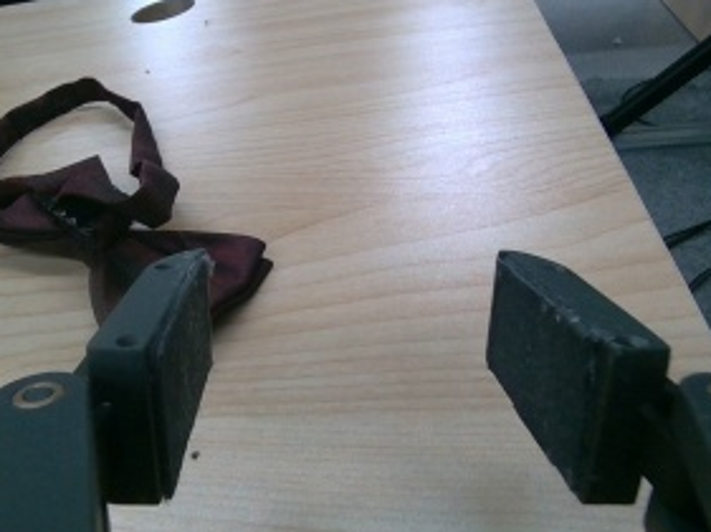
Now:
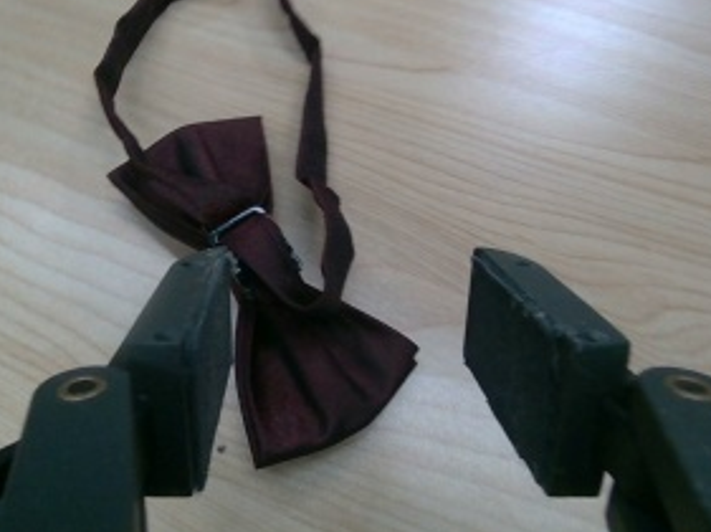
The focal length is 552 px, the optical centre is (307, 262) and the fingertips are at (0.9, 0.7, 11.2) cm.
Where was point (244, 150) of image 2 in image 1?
[86, 178]
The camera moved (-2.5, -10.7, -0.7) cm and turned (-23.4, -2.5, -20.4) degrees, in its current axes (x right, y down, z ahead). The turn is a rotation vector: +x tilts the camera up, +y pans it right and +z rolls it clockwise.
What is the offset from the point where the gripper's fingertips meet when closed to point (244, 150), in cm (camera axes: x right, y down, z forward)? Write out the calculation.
Same point in image 1: (86, 178)
Lens distortion: small
With the camera's turn undone = (86, 178) rotated by (23.4, 2.5, 20.4) degrees = (168, -163)
Shift in y = -163 − 150 = -313 px
Pixels from centre = -163 − 262 = -425 px
Depth = (focal length × move down − pixels from centre × move ahead) ÷ shift = (552 × (-10.7) − (-425) × (-0.7)) ÷ (-313) = (-5906.4 − 297.5) ÷ (-313) = -6203.9 ÷ (-313) = 19.8 cm
Right of the camera = (x − centre x) × depth ÷ focal length = (244 − 307) × 19.8 ÷ 552 = -2.3 cm
Down from the camera = (y − centre y) × depth ÷ focal length = (150 − 262) × 19.8 ÷ 552 = -4.0 cm
From the fingertips = (right, down, depth) − fingertips = (-2.3, -4.0, 19.8) − (0.9, 0.7, 11.2) = (-3.2, -4.7, 8.6) cm
Between the fingers? no
